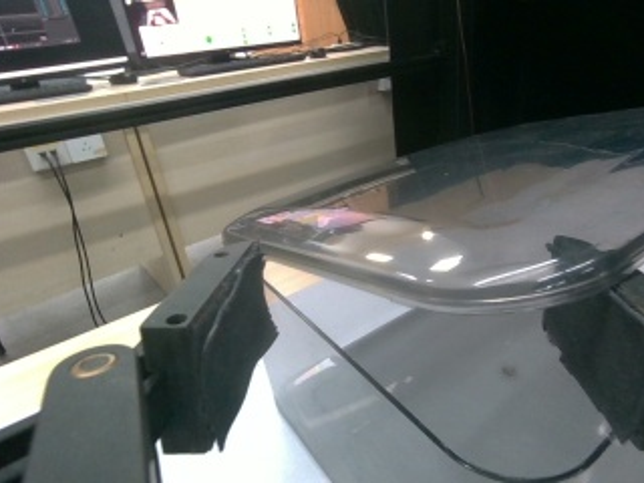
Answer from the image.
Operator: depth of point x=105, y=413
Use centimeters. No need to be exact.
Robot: About 6 centimeters from the camera.
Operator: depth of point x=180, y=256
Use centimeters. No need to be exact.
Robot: About 147 centimeters from the camera.
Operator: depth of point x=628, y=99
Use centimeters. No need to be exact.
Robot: About 103 centimeters from the camera.
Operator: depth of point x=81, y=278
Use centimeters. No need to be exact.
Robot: About 129 centimeters from the camera.
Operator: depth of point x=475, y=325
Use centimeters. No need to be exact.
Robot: About 28 centimeters from the camera.
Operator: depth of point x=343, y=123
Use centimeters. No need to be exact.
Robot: About 164 centimeters from the camera.
